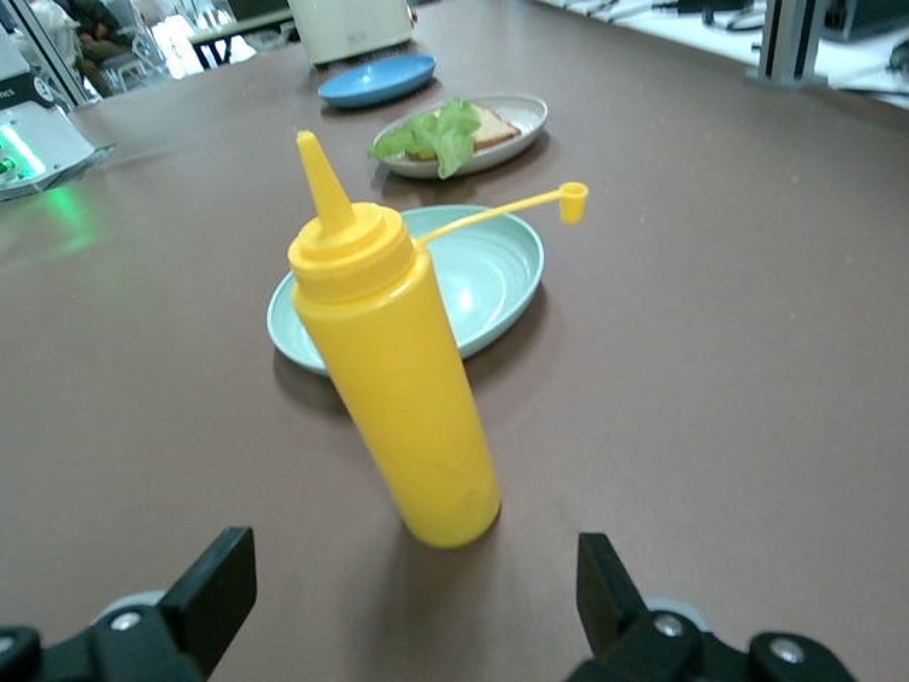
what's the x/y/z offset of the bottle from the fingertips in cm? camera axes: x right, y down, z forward [-1.6, -7.3, -0.2]
